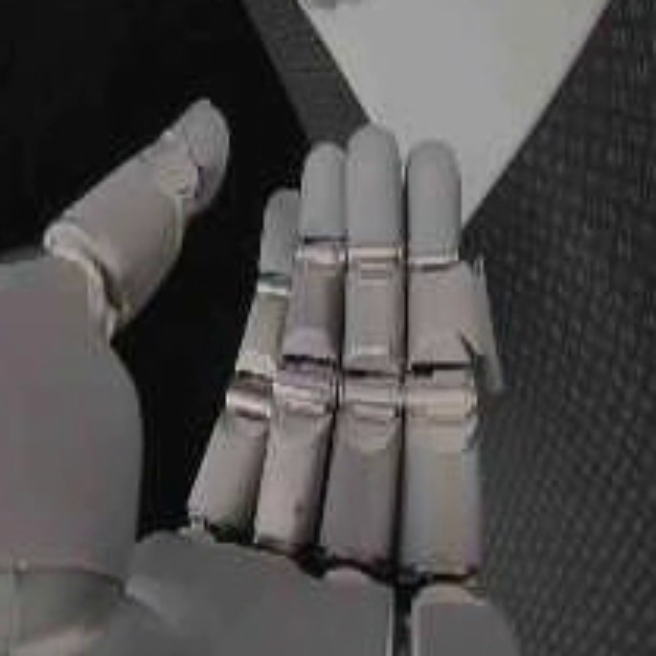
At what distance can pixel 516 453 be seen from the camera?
0.801 ft

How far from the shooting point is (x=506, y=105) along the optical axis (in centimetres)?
17.8

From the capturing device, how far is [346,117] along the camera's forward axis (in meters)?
0.333

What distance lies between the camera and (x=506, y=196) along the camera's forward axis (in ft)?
0.659

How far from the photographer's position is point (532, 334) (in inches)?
8.39
